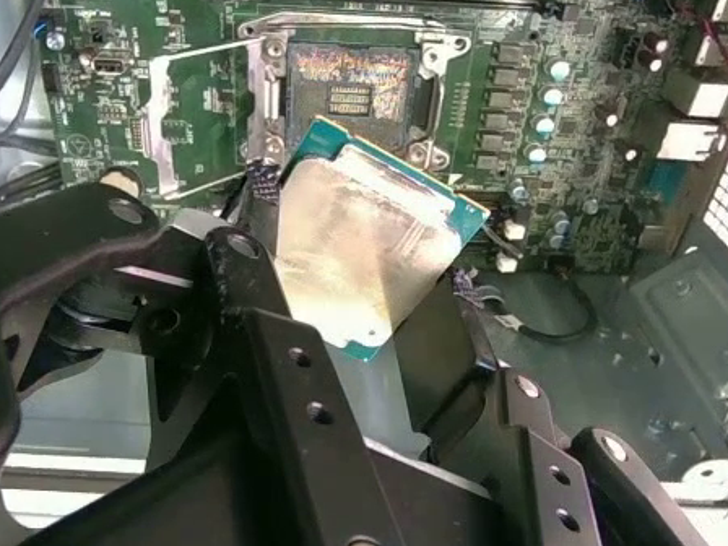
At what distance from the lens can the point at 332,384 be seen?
0.277 ft

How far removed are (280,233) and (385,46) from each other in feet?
0.586

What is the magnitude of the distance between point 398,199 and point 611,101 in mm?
214

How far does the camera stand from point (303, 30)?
0.284 metres

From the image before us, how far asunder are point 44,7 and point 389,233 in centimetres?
22.3

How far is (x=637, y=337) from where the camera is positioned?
302mm

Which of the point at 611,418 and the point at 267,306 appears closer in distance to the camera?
the point at 267,306

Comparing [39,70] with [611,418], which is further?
[39,70]

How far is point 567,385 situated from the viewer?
0.296 m

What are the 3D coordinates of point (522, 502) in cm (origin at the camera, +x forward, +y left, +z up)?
(8.5, -2.1, -3.0)

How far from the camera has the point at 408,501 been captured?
3.15 inches

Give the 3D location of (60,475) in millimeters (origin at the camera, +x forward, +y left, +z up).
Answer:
(223, 110, -73)

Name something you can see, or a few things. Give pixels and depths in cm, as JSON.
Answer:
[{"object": "cpu", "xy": [359, 252], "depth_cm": 14.3}]

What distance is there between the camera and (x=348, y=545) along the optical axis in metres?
0.063

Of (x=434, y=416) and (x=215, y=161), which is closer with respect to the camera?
(x=434, y=416)

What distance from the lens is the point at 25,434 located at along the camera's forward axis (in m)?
0.227

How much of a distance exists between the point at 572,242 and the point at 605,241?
0.017 metres

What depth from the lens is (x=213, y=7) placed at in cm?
27.7
